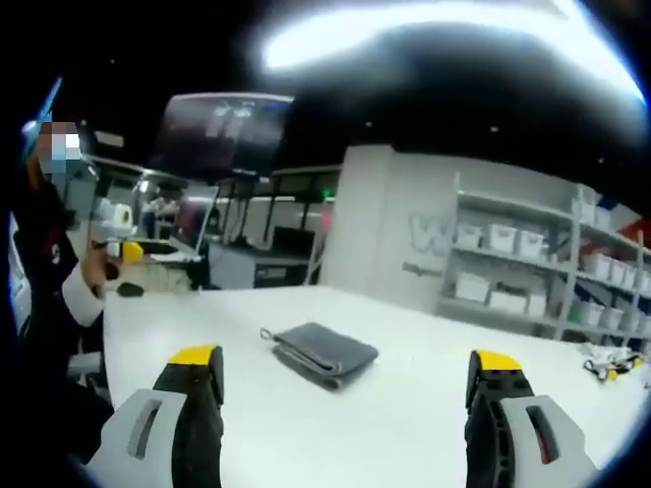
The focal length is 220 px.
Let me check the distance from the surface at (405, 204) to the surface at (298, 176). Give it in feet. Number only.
8.1
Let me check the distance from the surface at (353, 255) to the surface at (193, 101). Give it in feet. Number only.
8.5
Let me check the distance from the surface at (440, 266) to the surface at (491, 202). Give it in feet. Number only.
3.5
